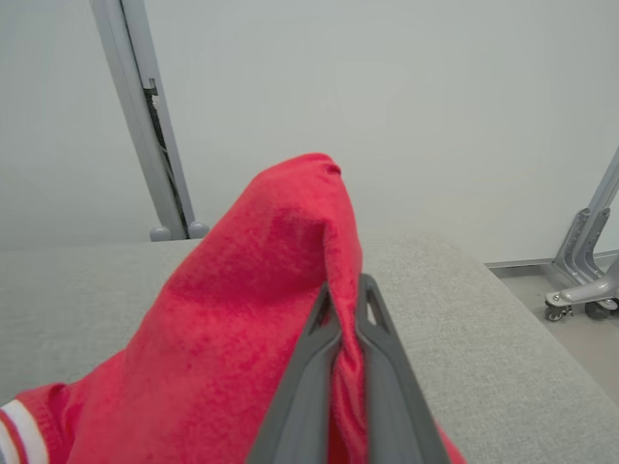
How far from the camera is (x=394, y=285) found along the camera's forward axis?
30.0cm

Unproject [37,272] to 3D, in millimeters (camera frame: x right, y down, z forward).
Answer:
(-266, 40, 334)

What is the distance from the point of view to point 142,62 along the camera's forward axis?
1.612 ft

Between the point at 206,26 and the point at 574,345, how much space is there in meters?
0.963

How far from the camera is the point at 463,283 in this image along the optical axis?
0.994 feet

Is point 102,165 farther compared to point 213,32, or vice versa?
point 102,165

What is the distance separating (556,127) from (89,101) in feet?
2.753

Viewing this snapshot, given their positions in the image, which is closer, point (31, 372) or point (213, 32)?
point (31, 372)

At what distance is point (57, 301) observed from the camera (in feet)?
0.951

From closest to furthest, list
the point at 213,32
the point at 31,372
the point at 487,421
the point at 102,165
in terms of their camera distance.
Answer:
the point at 487,421, the point at 31,372, the point at 213,32, the point at 102,165

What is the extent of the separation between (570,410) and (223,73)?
568 mm

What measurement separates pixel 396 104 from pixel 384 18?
0.439 feet

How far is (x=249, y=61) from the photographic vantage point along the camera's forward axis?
0.501 meters

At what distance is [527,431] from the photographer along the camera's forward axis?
172 mm

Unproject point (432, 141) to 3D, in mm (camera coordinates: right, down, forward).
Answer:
(236, -174, 599)

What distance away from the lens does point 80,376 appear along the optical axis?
0.224 metres

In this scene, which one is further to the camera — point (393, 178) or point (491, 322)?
point (393, 178)

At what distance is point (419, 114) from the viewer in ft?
1.860

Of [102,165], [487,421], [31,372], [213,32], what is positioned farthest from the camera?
[102,165]

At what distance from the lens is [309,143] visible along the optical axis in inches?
22.92

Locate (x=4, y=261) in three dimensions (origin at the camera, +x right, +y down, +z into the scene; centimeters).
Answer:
(-32.2, 3.1, 35.9)

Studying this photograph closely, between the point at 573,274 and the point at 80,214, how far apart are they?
1155 millimetres

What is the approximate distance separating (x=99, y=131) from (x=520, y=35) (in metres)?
0.711
